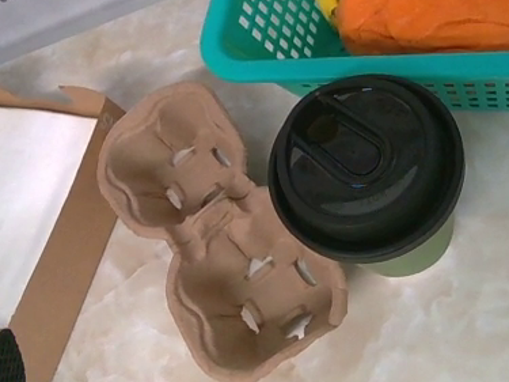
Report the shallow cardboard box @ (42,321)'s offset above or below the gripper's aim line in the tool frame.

Down 19.0 centimeters.

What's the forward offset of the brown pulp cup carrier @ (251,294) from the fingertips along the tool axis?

20.5 centimeters.

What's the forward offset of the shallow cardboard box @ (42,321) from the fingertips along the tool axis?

21.1 centimeters.

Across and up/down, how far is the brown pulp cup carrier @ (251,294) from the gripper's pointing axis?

Left 1.6 centimeters, then down 16.1 centimeters.

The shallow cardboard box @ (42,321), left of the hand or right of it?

Left.

